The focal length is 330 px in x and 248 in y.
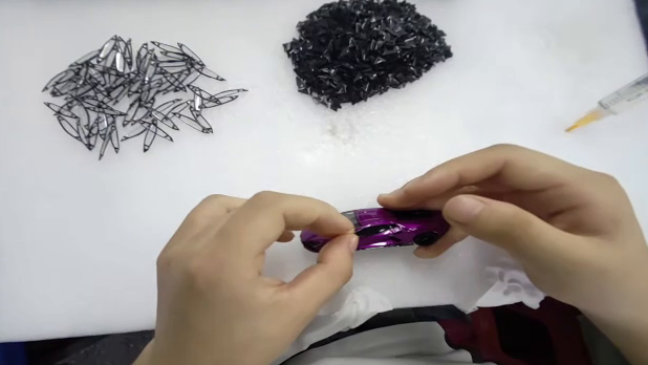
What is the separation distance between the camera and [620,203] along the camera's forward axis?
0.12 metres

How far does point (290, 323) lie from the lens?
12.1 centimetres

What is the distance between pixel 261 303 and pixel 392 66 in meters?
0.18

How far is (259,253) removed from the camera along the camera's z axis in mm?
110

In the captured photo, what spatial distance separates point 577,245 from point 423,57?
16.1 cm

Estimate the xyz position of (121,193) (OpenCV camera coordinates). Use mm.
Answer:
(-120, 9, 189)

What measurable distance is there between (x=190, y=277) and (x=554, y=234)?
4.91 inches

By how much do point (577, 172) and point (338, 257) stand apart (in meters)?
0.10

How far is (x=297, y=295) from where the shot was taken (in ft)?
0.41

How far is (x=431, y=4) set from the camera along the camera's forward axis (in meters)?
0.23

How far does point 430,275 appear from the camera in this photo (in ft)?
0.60

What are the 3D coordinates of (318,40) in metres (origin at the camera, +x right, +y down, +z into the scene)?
(-0.004, -0.106, 0.209)

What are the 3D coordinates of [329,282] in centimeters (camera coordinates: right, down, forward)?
(0.2, 5.6, 13.1)

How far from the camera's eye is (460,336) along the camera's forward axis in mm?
325

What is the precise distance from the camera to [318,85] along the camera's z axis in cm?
20.9

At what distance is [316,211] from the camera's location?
0.12 metres
